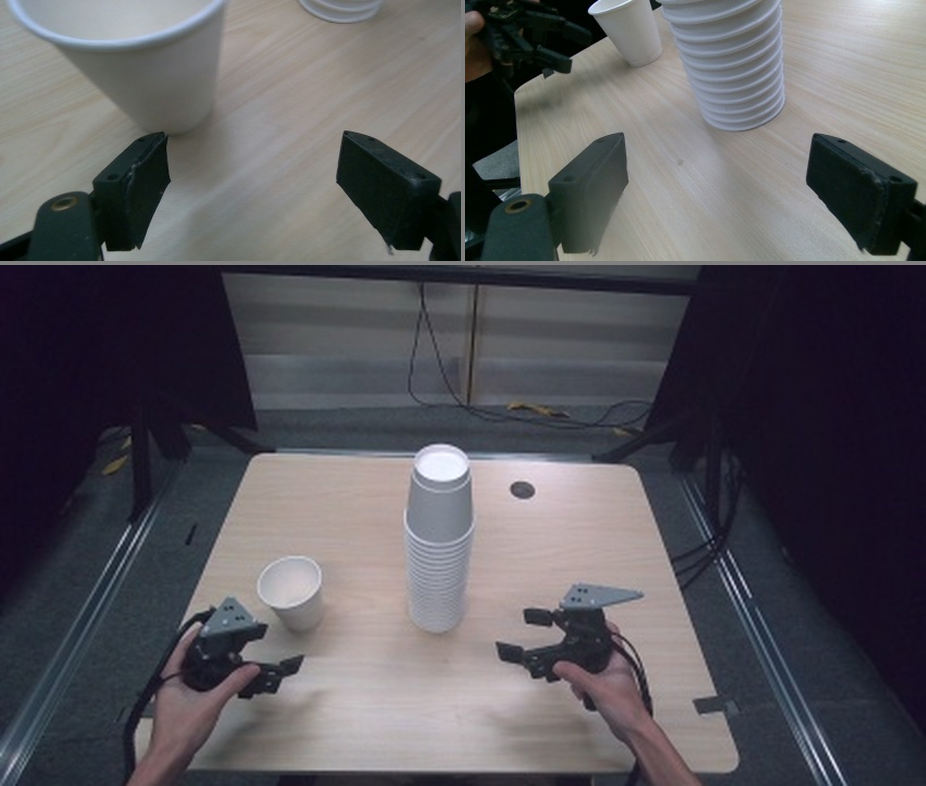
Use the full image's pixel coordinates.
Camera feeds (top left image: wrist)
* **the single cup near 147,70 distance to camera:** 9.0 centimeters
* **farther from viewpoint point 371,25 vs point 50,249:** point 371,25
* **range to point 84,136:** 16.5 centimeters
